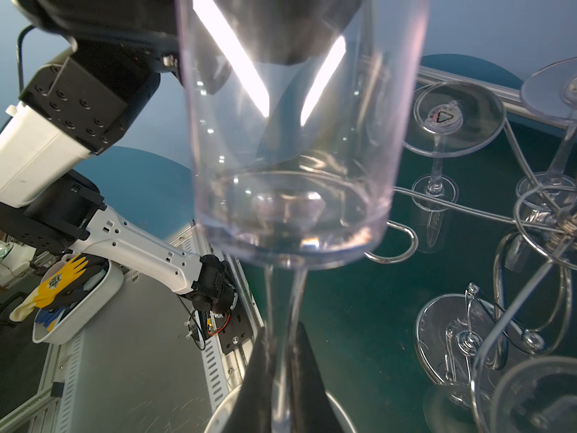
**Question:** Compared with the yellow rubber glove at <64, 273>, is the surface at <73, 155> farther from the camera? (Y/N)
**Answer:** N

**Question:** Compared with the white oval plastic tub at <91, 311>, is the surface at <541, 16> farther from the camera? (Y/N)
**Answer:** N

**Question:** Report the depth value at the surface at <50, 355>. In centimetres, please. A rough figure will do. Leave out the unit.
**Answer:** 68

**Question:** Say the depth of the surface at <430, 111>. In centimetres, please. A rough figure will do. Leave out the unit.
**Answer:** 20

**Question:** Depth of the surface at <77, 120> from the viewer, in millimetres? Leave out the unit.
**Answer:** 160

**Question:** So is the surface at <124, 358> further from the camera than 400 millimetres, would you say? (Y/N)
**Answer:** Y

